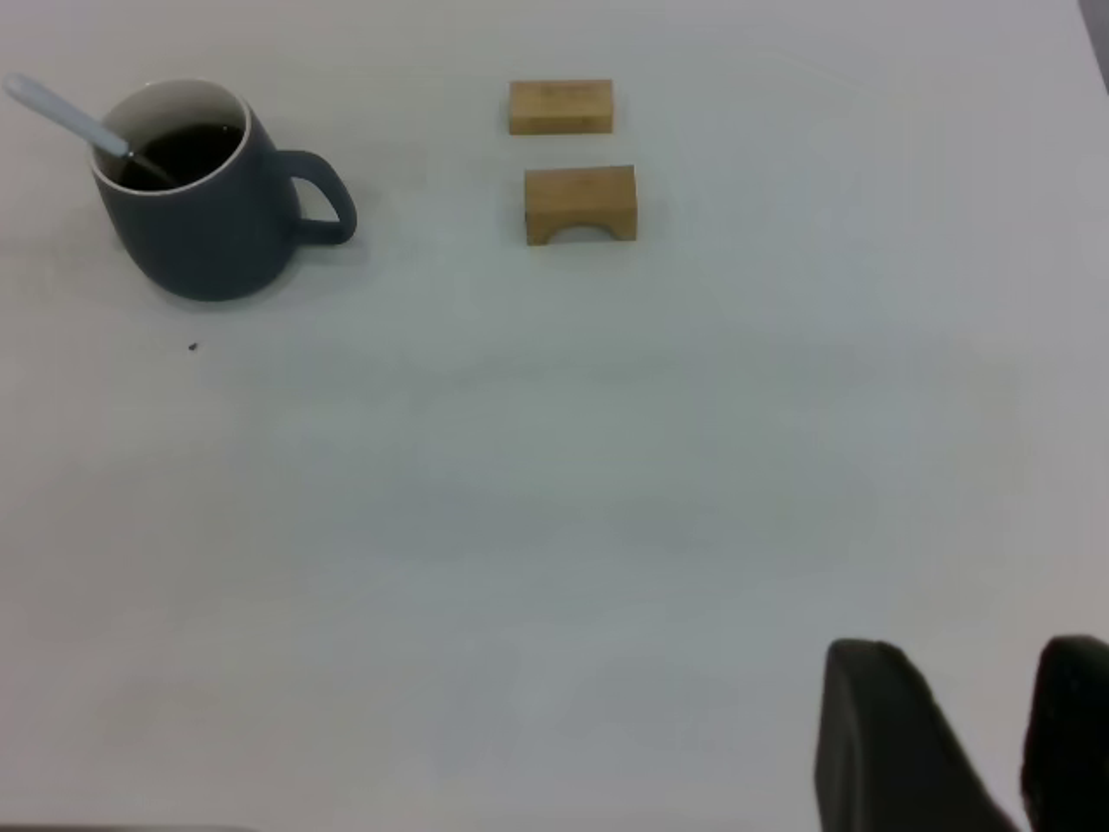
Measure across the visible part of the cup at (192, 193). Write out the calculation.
Physical size ≈ 8.8 cm
Opposite edges: (118, 235), (274, 147)
Apparent size = sqrt((274 - 118)^2 + (235 - 147)^2) = 179 px
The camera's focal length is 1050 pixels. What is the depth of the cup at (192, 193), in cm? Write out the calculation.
Distance from the camera = focal length * physical size / apparent size = 1050 * 8.8 / 179 = 51.6 cm
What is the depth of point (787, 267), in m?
0.571
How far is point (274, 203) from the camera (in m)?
0.550
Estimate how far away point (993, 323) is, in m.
0.552
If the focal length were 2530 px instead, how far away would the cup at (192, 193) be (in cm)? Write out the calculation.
Distance from the camera = focal length * physical size / apparent size = 2530 * 8.8 / 179 = 124.4 cm
